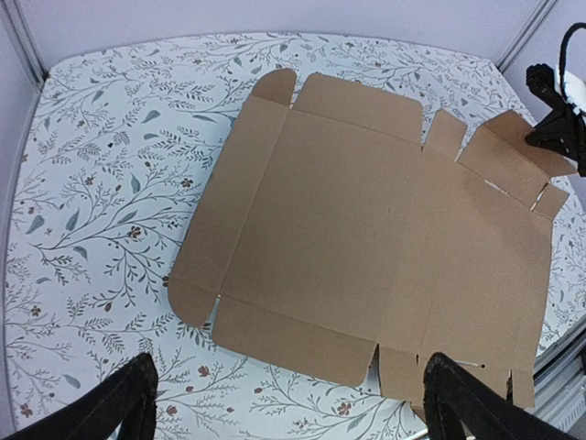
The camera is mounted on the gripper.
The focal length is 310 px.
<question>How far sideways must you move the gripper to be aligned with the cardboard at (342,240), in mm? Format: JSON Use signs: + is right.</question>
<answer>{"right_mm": 57}</answer>
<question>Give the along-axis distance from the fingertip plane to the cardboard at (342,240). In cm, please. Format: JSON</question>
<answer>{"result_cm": 23.6}</answer>
